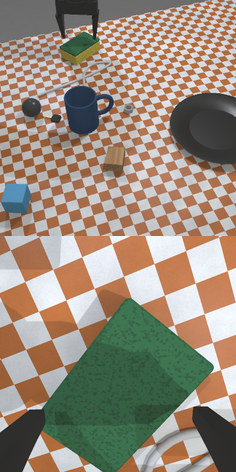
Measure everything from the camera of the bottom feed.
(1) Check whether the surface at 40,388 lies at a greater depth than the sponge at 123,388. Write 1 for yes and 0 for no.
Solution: 1
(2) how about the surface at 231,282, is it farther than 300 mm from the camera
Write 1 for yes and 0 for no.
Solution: 0
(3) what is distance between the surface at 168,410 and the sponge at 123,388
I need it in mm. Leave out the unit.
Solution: 28
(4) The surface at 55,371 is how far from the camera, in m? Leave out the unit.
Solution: 0.153
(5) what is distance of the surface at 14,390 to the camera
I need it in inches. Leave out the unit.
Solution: 6.2
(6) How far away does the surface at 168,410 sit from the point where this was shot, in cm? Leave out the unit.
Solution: 11.8
